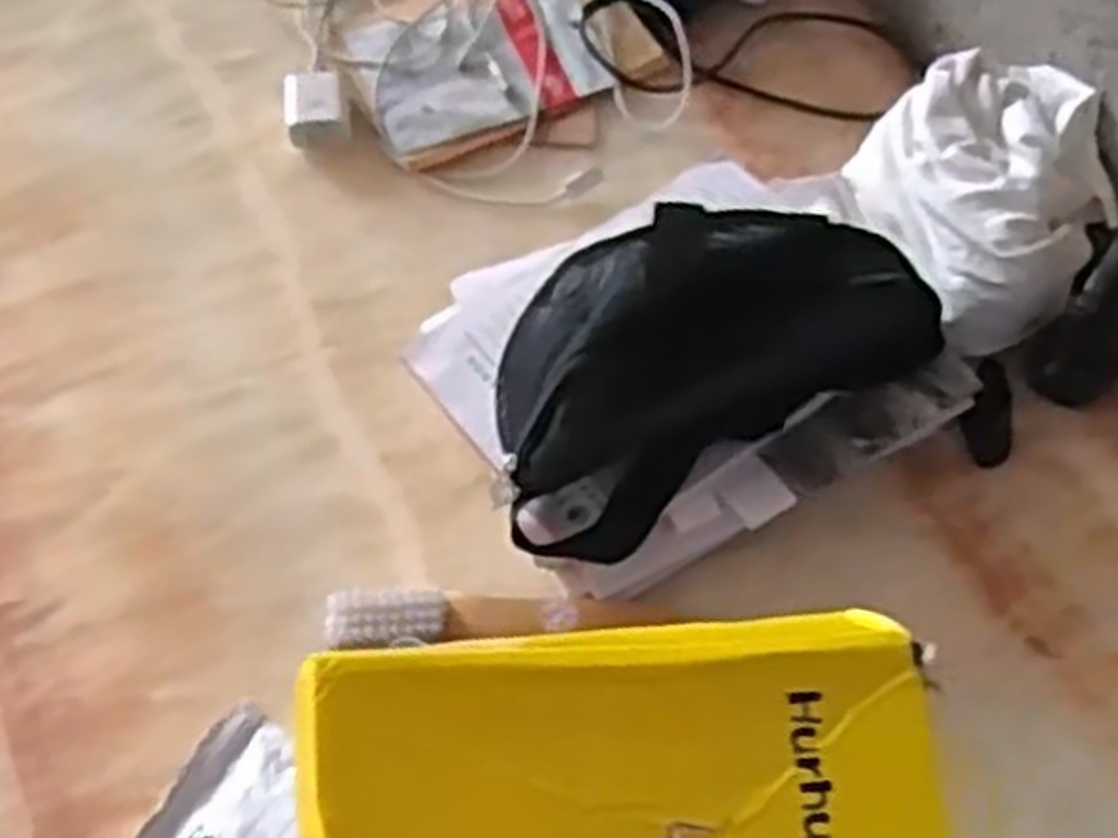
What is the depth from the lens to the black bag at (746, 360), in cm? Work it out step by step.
Opposite edges: (511, 538), (920, 274)
True size across the view ≈ 29.0 cm
Size in the image = √((920 − 511)² + (538 − 274)²) = 487 px
Focal length ≈ 1300 px
Distance from the camera = focal length × true size ÷ size in the image = 1300 × 29.0 ÷ 487 = 77.4 cm
